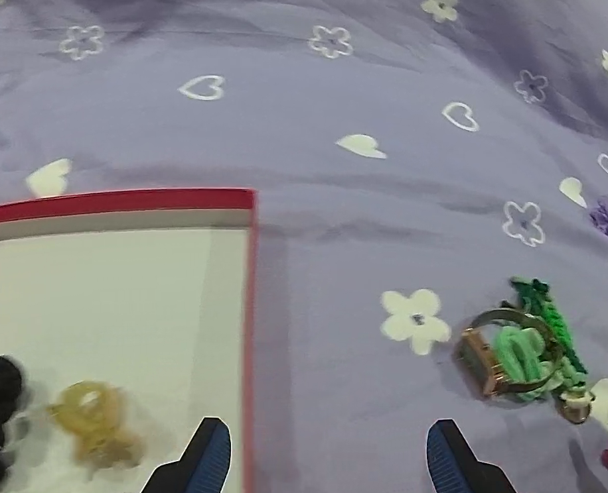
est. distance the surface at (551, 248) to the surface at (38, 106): 44.9 centimetres
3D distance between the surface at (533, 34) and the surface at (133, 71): 42.9 centimetres
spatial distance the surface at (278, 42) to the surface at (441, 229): 24.7 centimetres
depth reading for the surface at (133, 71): 32.7 centimetres
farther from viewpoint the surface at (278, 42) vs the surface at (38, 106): the surface at (278, 42)
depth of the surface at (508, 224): 29.0 centimetres
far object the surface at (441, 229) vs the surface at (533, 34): the surface at (533, 34)
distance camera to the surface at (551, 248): 28.6 centimetres
